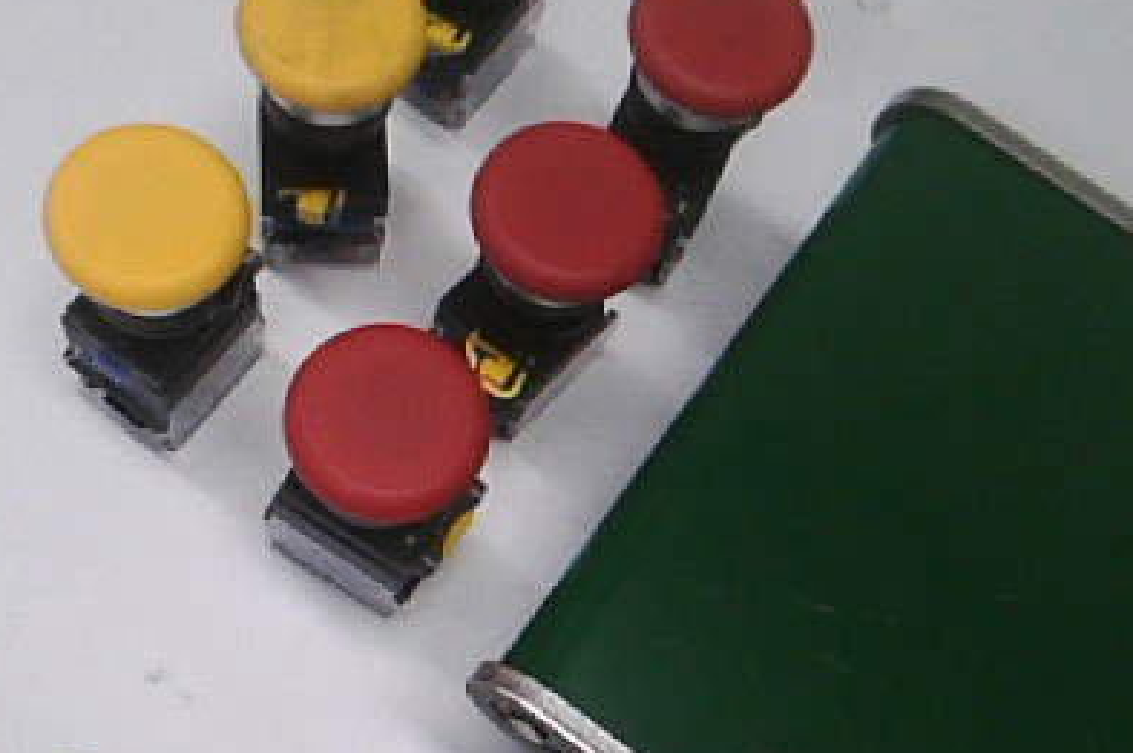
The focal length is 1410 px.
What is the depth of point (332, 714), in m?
0.313
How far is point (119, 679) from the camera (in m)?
0.311
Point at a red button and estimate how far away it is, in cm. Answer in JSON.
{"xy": [383, 403], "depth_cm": 25.4}
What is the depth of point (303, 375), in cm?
25.6
